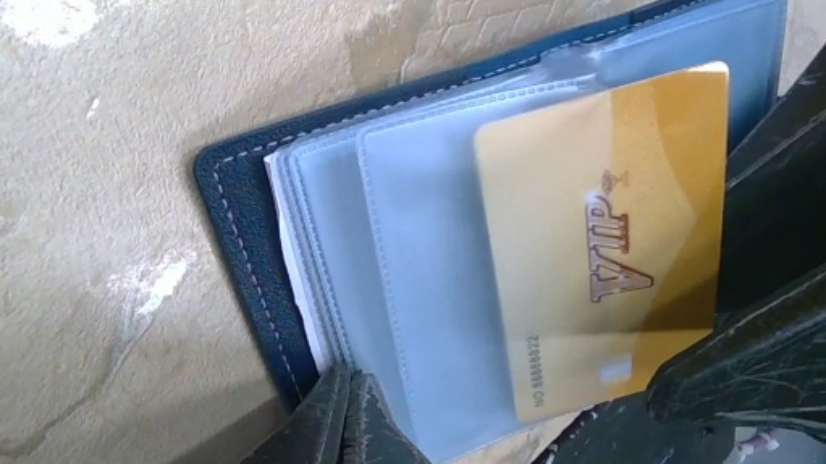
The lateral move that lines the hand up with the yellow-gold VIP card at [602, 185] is 5.7 centimetres to the right.
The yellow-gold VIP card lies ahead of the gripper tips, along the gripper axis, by 2.8 centimetres.
